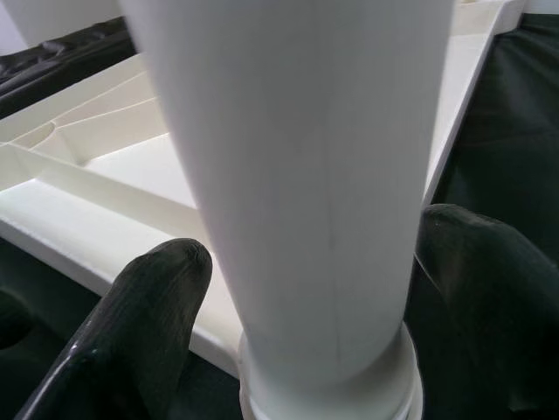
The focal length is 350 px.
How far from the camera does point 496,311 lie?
64mm

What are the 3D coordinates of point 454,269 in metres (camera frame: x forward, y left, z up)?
(0.083, -0.041, -0.015)

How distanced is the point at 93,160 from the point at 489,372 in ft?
0.976

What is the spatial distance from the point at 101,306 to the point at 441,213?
7.3 centimetres

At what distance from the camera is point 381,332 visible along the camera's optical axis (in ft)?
0.236

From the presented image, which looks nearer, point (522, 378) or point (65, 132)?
point (522, 378)

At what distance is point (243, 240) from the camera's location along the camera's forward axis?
0.061 meters

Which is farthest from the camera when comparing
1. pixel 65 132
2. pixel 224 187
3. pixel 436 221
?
pixel 65 132

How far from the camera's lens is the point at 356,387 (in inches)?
3.02

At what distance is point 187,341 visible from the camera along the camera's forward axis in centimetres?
8.2

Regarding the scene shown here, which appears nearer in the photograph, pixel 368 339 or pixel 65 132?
pixel 368 339

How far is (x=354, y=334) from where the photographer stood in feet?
0.223

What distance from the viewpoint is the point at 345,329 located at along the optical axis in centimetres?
6.7

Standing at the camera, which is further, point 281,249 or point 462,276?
point 462,276

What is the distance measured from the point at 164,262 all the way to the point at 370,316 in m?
0.043

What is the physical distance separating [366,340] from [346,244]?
26 millimetres

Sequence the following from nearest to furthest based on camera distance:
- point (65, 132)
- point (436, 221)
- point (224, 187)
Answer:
point (224, 187) < point (436, 221) < point (65, 132)

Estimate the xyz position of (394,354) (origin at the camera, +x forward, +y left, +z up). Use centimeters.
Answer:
(8.2, -2.7, -3.5)

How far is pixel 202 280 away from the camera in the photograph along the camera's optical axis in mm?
86

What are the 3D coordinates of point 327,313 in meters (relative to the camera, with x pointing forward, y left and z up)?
(0.064, -0.009, -0.019)

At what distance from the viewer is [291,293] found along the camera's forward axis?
0.062m

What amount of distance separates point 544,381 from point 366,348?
0.029 meters
